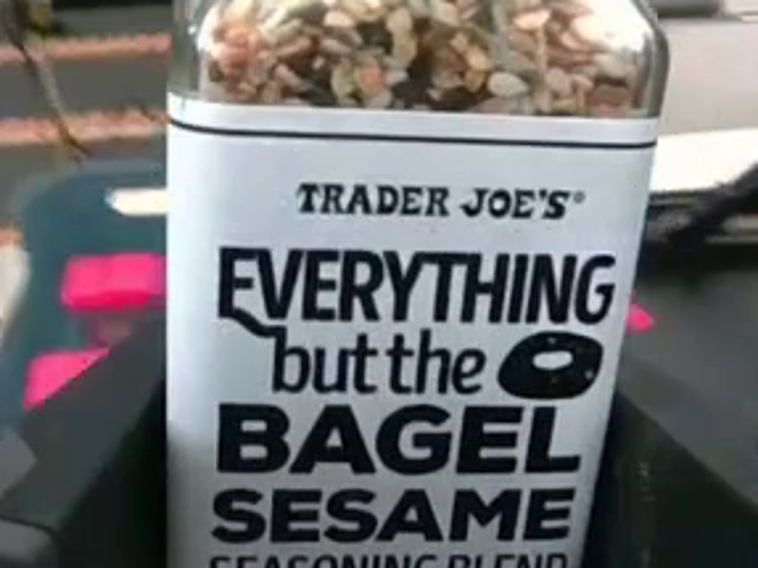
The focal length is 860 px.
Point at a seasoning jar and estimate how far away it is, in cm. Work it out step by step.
Location: (415, 225)
Opposite edges: (166, 195), (644, 200)
Size in pixels = sqrt((644 - 166)**2 + (200 - 195)**2) = 478 px
Physical size ~ 4.0 cm
Distance = focal length * physical size / size in pixels = 860 * 4.0 / 478 = 7.2 cm
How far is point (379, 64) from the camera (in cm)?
6.7
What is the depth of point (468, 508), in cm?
7.8
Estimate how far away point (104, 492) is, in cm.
6.3
